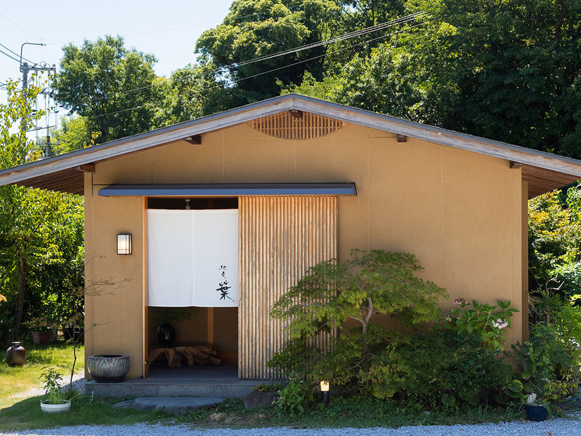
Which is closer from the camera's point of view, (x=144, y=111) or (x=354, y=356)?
(x=354, y=356)

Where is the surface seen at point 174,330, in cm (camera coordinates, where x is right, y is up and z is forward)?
(-186, -180, 1017)

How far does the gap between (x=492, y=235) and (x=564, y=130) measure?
1478 centimetres

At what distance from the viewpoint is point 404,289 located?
686cm

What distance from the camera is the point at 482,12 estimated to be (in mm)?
21441

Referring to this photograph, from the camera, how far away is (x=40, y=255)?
11.5m

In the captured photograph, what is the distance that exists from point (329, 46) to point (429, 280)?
2337 centimetres

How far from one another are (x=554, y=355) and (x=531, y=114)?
50.6 feet

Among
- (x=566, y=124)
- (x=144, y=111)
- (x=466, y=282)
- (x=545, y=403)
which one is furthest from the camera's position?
(x=144, y=111)

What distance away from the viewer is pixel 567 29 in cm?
2093

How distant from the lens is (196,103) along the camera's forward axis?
107ft

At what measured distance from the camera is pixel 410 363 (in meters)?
6.70

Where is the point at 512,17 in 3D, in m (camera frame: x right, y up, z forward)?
(7.32, 6.60, 20.67)

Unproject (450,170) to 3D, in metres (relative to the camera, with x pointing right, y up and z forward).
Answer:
(1.97, 0.58, 7.74)

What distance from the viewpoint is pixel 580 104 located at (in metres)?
19.5

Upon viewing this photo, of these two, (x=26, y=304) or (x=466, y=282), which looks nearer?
(x=466, y=282)

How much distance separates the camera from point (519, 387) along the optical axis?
664 cm

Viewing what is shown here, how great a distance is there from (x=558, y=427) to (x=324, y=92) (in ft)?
61.9

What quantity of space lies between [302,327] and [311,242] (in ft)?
4.56

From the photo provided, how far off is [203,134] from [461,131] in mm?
16310

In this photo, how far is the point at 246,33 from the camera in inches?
1141

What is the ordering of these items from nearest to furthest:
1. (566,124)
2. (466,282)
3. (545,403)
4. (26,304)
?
(545,403) → (466,282) → (26,304) → (566,124)
